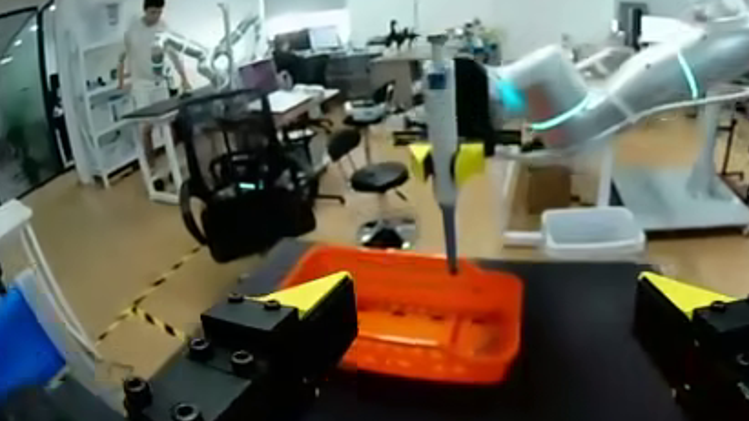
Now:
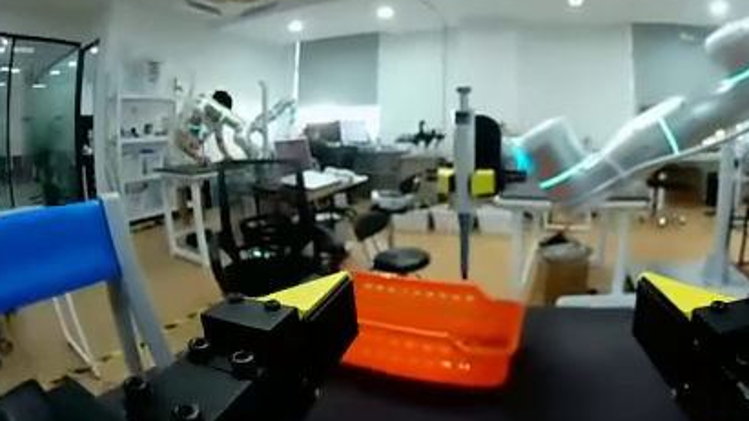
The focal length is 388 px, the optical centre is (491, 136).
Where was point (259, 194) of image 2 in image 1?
[227, 127]
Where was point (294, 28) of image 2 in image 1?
out of view
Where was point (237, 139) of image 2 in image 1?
[201, 69]
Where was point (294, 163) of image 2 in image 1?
[259, 89]
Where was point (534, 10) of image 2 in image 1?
out of view
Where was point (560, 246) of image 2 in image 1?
[542, 152]
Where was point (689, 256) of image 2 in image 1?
[674, 163]
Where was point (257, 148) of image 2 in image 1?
[223, 73]
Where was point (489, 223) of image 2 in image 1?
hidden
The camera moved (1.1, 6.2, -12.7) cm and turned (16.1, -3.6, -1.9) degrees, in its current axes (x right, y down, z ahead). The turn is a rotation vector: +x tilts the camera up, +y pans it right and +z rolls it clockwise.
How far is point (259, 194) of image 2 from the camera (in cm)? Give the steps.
In image 1: (227, 127)
Lens distortion: too large to triangulate
Estimated depth ≈ 149.4 cm
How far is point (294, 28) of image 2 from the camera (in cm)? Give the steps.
In image 1: out of view, so can't triangulate
Estimated depth ≈ 503.3 cm
